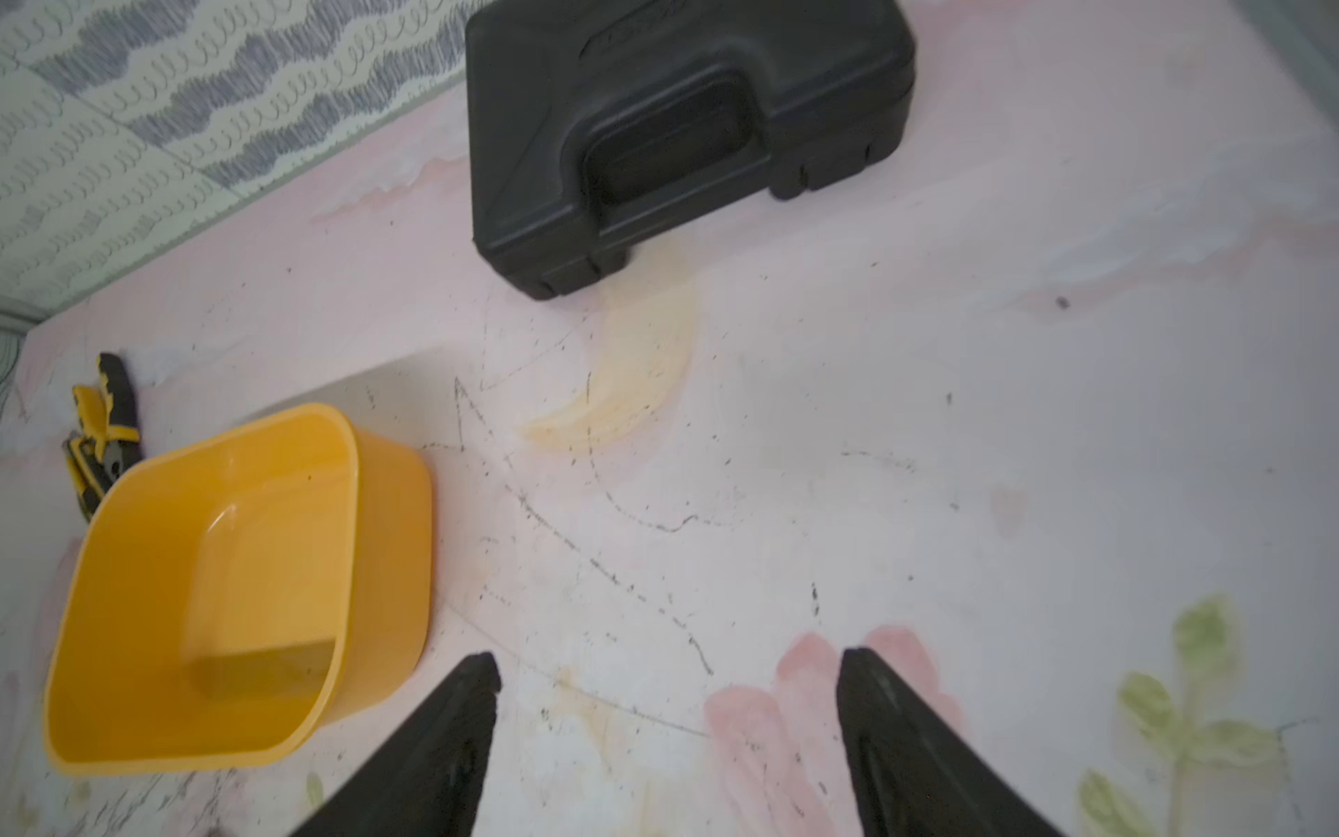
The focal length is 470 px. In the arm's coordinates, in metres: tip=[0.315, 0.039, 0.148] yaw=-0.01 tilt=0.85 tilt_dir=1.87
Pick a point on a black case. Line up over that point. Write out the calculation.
Black case: at (644, 109)
Where the gripper would land: (763, 629)
Error right in the image: about -0.038 m
Error up in the image: about 0.241 m
Image right, in the arm's axes = (cos(yaw), sin(yaw)) = (cos(-0.01), sin(-0.01)) = (1.000, -0.010)
Image up, in the arm's axes = (-sin(yaw), cos(yaw)) = (0.010, 1.000)
Move = error right * image right + error up * image up = -0.038 * (1.000, -0.010) + 0.241 * (0.010, 1.000) = (-0.036, 0.241) m
New position = tip + move = (0.315, 0.039) + (-0.036, 0.241) = (0.279, 0.280) m
Distance to move = sqrt((-0.036)^2 + 0.241^2) = 0.244 m
Lined up already (within 0.02 m)? 0.244 >= 0.02, so no
